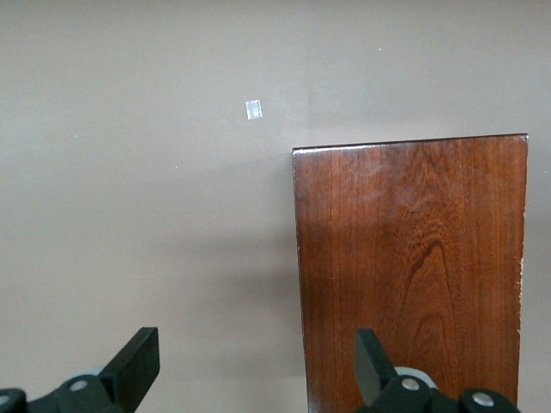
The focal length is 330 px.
I need to know: is the box located at (387,267) over 0.3 m from the camera?
Answer: Yes.
I need to know: is the spot at pixel (133,260) over 1 m from the camera?
Answer: No.
I need to know: is the spot at pixel (129,219) over 0.3 m from the camera?
Answer: Yes.
I need to know: is the spot at pixel (296,300) over 1.2 m from the camera?
Answer: No.
I need to know: is the spot at pixel (427,334) over 0.7 m from the camera?
Answer: No.
I need to know: is the spot at pixel (64,116) over 0.4 m from the camera?
Answer: Yes.
Ranking the spot at pixel (378,114) and the spot at pixel (451,278) by distance from the camera, which comes out farther?
Answer: spot at pixel (378,114)
Tell me the distance between the spot at pixel (427,334) and the box located at (387,267). [m] Leave out the unit.
Answer: 0.097
